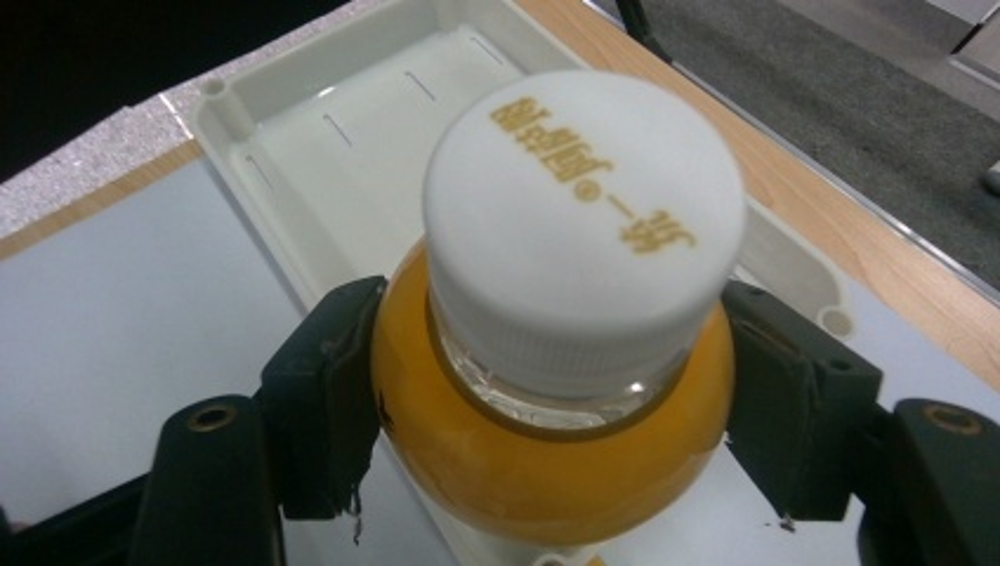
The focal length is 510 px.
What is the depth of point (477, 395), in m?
0.07
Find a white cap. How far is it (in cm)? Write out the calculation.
Position in the image: (586, 206)
Edges: (428, 234), (741, 234)
Size in the image = 741 − 428 = 313 px
Actual size ≈ 3.2 cm
Depth = focal length × actual size ÷ size in the image = 510 × 3.2 ÷ 313 = 5.2 cm
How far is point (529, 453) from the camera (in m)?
0.07
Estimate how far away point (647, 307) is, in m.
0.05
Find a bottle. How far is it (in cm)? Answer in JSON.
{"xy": [553, 347], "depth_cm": 5.2}
